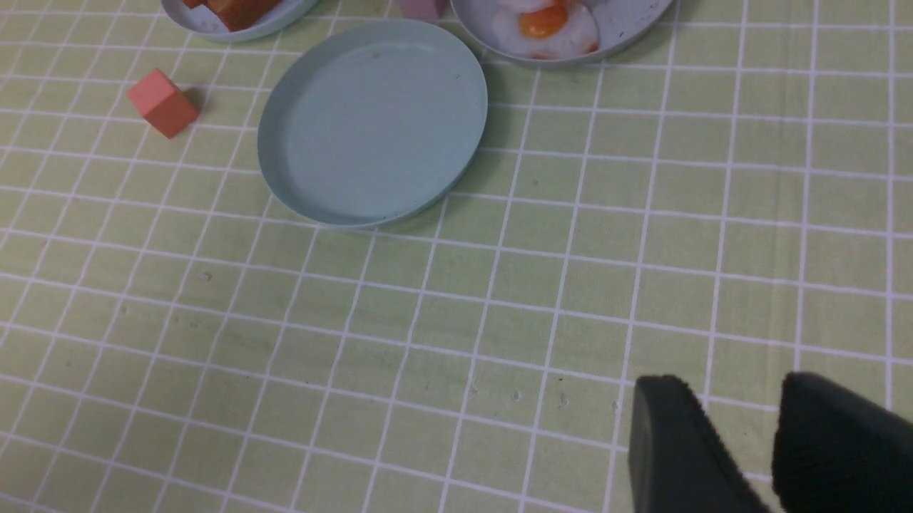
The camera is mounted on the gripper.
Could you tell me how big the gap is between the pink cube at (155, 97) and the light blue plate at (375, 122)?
74 mm
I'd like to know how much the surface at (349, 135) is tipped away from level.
0 degrees
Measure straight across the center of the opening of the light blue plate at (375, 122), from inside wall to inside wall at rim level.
173 mm
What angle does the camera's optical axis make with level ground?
63 degrees
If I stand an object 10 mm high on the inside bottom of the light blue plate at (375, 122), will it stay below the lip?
yes
